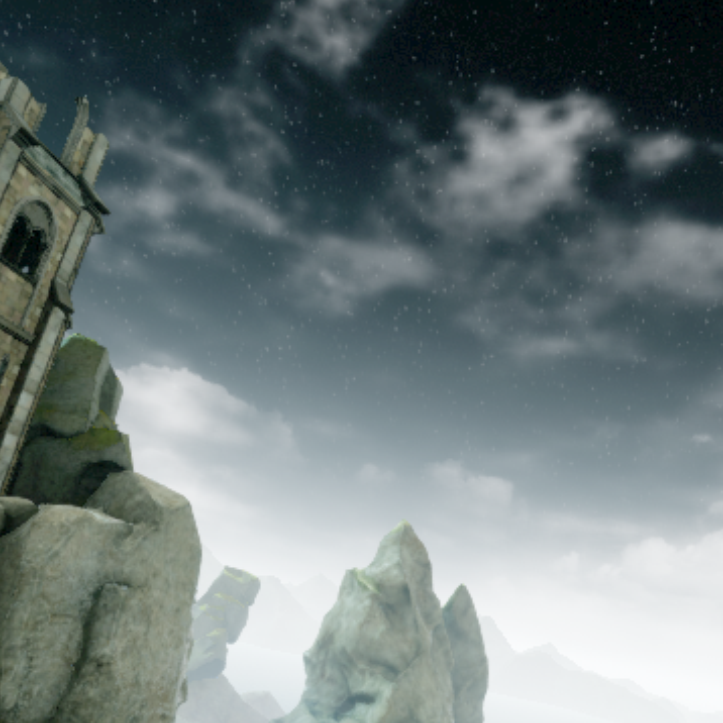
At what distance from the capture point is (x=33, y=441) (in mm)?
26931

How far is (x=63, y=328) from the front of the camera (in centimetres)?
2800

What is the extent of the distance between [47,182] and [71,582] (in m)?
15.4

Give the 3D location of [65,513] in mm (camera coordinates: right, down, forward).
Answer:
(-9892, 5210, 21309)

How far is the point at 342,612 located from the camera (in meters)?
68.1

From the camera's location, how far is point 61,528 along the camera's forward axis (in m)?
20.6

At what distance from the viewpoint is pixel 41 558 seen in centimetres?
1970

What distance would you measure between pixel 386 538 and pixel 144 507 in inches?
2055

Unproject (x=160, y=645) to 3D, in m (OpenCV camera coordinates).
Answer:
(-7.42, 10.60, 23.16)

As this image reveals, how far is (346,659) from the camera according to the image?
64.1m

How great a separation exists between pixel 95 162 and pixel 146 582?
18.6 metres

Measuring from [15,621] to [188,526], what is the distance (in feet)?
25.5

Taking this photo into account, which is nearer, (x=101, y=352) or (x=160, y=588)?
(x=160, y=588)

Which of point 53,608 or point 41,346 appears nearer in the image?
point 53,608

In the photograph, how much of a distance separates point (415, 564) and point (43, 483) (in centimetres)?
5239

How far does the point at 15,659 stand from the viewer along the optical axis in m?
18.7

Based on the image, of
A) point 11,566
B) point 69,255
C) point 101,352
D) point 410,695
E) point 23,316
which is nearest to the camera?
point 11,566

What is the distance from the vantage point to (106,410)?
30.7 metres

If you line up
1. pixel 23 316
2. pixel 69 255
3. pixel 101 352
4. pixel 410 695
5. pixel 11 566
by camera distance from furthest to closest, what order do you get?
1. pixel 410 695
2. pixel 101 352
3. pixel 69 255
4. pixel 23 316
5. pixel 11 566

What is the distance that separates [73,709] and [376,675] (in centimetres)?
4776

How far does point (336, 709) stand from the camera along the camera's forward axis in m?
62.1

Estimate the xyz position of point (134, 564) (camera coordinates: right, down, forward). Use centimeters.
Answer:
(-816, 741, 2277)
